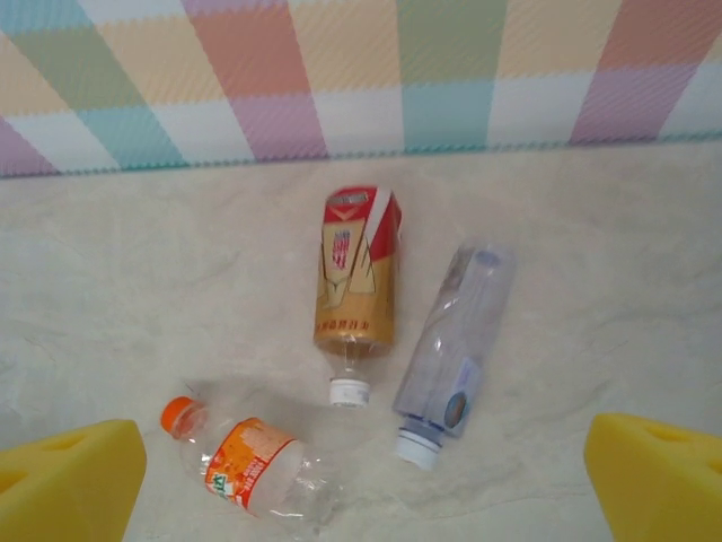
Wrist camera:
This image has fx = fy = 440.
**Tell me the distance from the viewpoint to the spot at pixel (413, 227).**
~17.2 inches.

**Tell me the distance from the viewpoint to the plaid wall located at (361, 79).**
~16.4 inches.

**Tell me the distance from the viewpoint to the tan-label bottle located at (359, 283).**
~13.5 inches.

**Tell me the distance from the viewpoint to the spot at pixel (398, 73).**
~16.1 inches.

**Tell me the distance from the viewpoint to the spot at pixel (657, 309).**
~14.5 inches.

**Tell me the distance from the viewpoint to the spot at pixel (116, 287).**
~17.8 inches.

